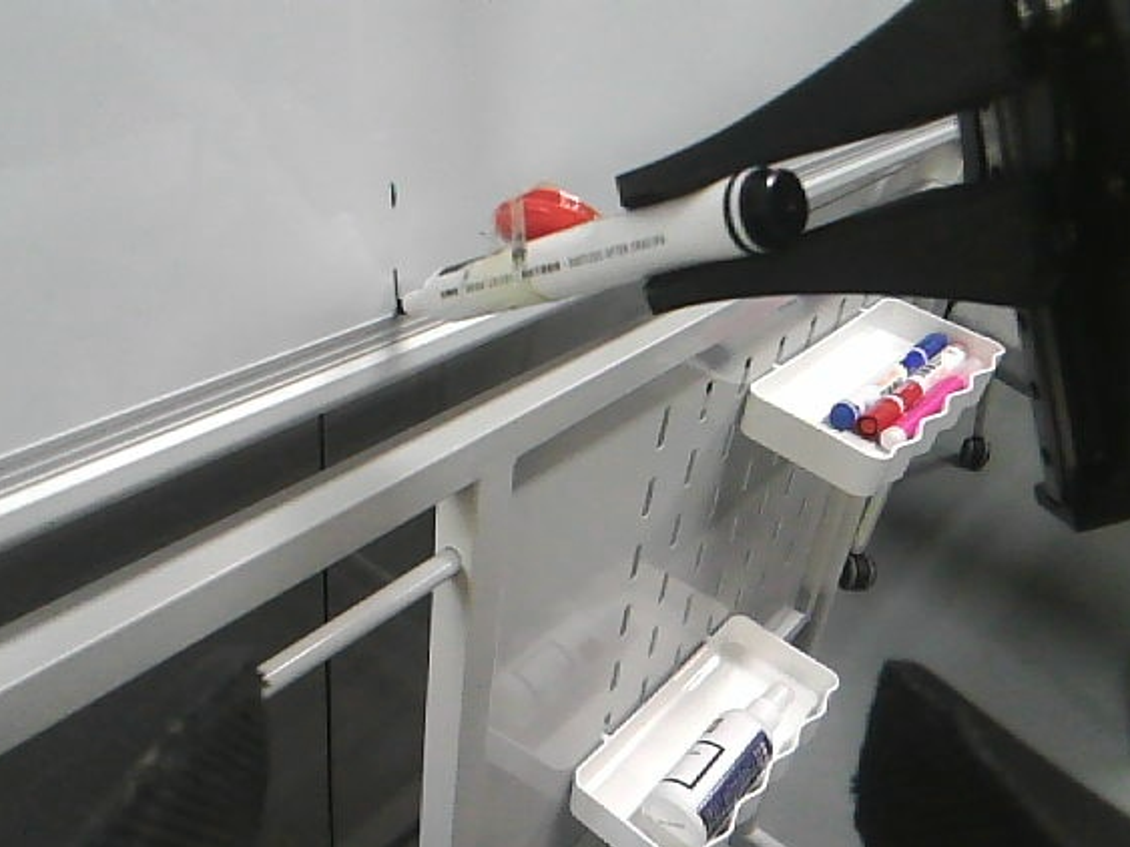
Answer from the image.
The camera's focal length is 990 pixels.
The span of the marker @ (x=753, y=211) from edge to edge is 1.5 centimetres.
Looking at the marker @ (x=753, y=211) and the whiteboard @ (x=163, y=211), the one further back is the whiteboard.
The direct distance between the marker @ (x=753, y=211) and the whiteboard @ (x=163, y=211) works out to 12.5 centimetres.
